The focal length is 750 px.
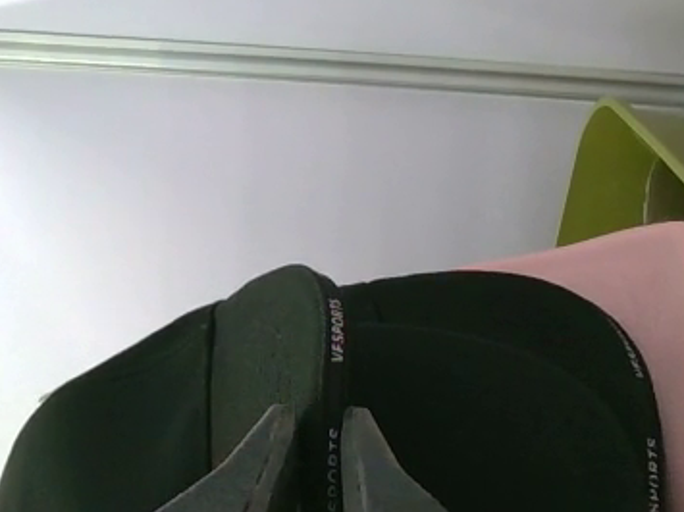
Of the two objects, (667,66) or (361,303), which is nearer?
(361,303)

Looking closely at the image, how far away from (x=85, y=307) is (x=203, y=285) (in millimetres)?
139

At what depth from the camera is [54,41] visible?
33.85 inches

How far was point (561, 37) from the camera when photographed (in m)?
0.757

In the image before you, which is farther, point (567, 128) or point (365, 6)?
point (567, 128)

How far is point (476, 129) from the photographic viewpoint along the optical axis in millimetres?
892

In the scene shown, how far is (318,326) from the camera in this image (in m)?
0.156

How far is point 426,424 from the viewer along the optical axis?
169mm

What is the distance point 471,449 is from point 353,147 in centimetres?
73.9

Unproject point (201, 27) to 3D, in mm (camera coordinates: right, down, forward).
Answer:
(-147, -237, 810)

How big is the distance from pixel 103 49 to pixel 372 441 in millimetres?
832

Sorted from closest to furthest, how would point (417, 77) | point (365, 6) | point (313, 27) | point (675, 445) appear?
point (675, 445)
point (365, 6)
point (313, 27)
point (417, 77)

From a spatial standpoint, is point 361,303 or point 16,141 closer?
point 361,303

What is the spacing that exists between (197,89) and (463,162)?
318 mm

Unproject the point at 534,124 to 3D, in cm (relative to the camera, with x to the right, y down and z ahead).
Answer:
(22.7, -15.3, 89.4)

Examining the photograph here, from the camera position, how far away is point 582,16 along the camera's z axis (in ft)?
2.259

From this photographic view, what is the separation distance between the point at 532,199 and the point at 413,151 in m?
0.153

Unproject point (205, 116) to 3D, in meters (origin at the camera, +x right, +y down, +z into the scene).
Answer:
(-0.157, -0.159, 0.881)

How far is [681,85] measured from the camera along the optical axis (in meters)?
0.860

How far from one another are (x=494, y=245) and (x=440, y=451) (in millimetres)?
744

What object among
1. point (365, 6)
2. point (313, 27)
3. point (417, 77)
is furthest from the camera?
point (417, 77)

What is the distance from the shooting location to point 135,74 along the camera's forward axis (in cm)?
87.9

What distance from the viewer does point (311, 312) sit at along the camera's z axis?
0.162 meters
